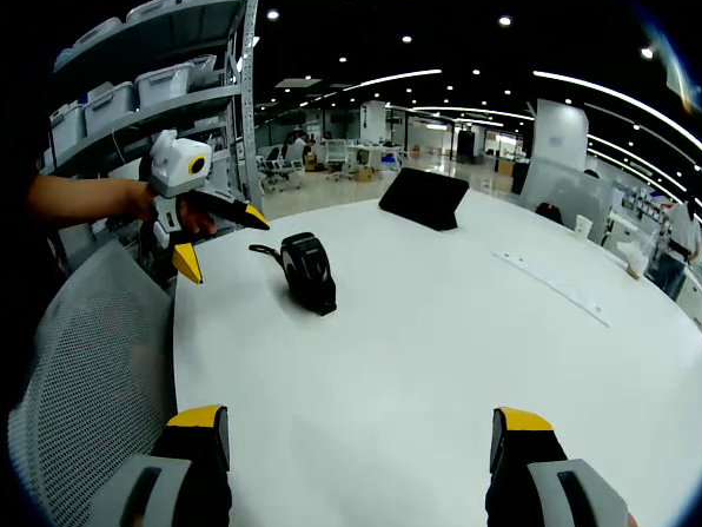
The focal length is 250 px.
Q1. What distance is there between the tape measure near column 306, row 269 and the surface at column 456, row 485?
A1. 10.9 in

Q2. Depth to the tape measure near column 306, row 269, please.
A2. 11.8 in

Q3. In this picture, how far from the camera is the surface at column 220, row 93?
A3. 27.5 in

Q4. Distance of the surface at column 564, row 275 from the lens?
A4. 15.4 in

Q5. Is the surface at column 534, row 144 farther from the camera than the surface at column 456, row 485? Yes or no?
A5. yes

Q6. If I'm looking through this camera, how far away is the surface at column 425, row 437?
A6. 6.5 in

Q7. How far away does the surface at column 331, row 162 sit from the point where this was shot?
A7. 172.4 in

